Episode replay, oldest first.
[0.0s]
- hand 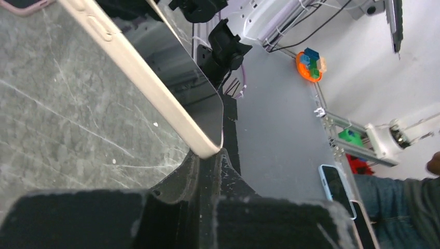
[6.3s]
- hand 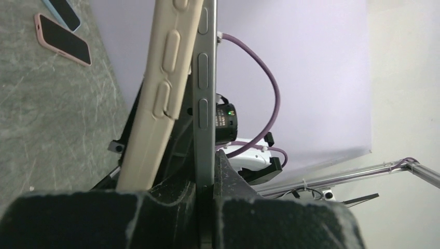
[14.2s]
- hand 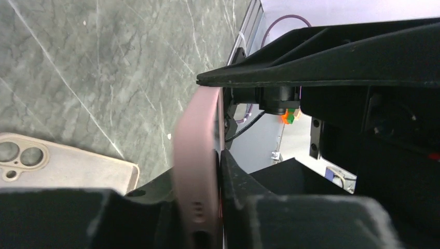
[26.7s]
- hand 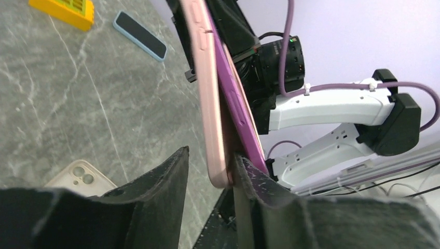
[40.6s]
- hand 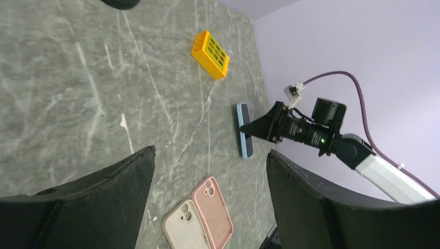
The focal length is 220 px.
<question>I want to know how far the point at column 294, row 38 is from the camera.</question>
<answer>0.782 m</answer>
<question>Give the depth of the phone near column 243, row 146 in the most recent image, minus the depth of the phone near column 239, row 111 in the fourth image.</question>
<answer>0.467 m</answer>
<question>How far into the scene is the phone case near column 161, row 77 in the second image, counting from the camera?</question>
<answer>0.080 m</answer>
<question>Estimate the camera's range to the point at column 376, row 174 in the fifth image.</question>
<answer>0.467 m</answer>
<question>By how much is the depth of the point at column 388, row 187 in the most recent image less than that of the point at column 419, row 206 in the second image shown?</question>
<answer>0.544 m</answer>
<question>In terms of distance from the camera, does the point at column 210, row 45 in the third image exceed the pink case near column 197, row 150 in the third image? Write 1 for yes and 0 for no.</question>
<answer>1</answer>
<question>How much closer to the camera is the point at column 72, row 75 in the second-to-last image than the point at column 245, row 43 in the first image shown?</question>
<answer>0.061 m</answer>
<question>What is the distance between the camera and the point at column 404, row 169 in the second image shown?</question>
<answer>0.789 m</answer>
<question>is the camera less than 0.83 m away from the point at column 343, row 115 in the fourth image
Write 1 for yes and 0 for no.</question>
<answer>1</answer>
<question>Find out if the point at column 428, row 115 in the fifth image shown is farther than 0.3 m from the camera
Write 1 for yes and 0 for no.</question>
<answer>1</answer>
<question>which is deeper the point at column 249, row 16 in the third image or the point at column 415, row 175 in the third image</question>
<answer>The point at column 249, row 16 in the third image</answer>
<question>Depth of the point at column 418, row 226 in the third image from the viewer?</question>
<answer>0.113 m</answer>
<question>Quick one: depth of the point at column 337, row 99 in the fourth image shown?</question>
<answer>0.327 m</answer>
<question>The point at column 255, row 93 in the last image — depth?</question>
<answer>0.754 m</answer>
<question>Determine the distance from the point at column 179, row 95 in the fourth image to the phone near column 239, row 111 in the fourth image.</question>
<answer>0.510 m</answer>
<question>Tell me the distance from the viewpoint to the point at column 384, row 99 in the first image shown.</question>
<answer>1.623 m</answer>
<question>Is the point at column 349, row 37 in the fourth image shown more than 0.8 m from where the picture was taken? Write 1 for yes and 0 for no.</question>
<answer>0</answer>
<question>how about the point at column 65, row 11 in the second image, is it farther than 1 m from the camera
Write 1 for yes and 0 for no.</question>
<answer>0</answer>
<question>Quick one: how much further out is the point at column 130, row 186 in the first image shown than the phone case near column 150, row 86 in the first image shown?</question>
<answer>0.258 m</answer>
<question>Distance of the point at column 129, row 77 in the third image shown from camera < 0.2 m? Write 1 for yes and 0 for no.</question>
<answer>0</answer>
